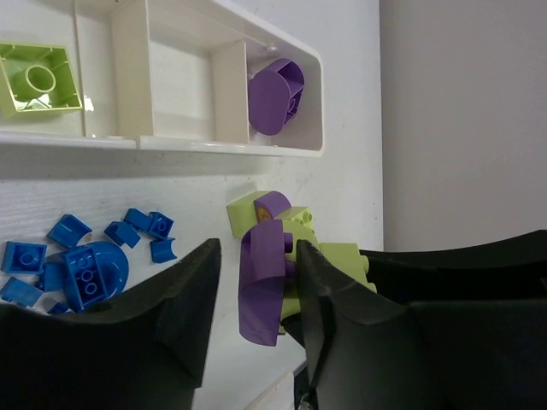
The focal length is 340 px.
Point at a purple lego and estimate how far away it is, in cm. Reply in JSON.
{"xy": [276, 87], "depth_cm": 28.4}
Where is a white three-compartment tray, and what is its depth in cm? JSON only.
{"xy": [164, 67], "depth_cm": 24.2}
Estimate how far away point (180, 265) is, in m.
0.109
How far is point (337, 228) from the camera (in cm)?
49.8
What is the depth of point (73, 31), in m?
0.193
